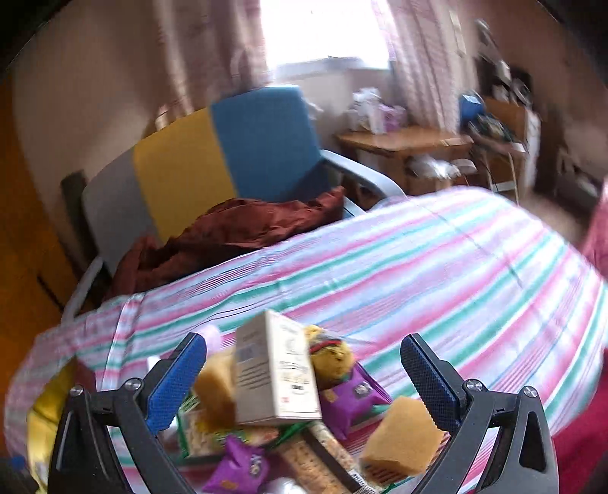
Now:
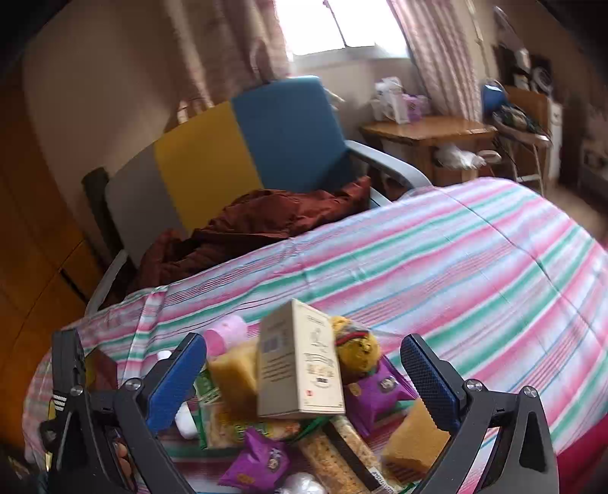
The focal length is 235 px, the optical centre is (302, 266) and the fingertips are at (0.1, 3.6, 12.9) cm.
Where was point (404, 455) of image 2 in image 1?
[383, 457]
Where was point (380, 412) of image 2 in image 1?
[356, 417]
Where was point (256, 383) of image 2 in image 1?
[233, 391]
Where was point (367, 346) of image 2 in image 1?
[340, 354]
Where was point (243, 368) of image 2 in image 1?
[220, 376]
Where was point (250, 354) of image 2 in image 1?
[227, 363]
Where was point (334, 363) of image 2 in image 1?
[309, 371]
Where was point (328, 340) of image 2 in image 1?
[302, 348]
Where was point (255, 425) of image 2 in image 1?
[234, 432]
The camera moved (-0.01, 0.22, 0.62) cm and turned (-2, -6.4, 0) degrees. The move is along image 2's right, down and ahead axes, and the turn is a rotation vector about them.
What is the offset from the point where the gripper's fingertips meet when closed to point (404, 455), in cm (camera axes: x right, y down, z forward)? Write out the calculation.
In image 1: (383, 457)
Lens distortion: too large to triangulate
Estimated depth ≈ 11.7 cm
Right of the camera ≈ 7.5 cm
Down from the camera ≈ 13.8 cm
From the fingertips = (right, down, depth) - fingertips = (7.5, 13.8, 11.7) - (0.1, 3.6, 12.9) = (7.4, 10.2, -1.2) cm
Between the fingers? no
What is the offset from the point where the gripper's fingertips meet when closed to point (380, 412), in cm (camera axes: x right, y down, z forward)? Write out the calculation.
In image 1: (356, 417)
Lens distortion: too large to triangulate
Estimated depth ≈ 16.5 cm
Right of the camera ≈ 6.7 cm
Down from the camera ≈ 12.6 cm
From the fingertips = (right, down, depth) - fingertips = (6.7, 12.6, 16.5) - (0.1, 3.6, 12.9) = (6.6, 9.0, 3.6) cm
Between the fingers? no
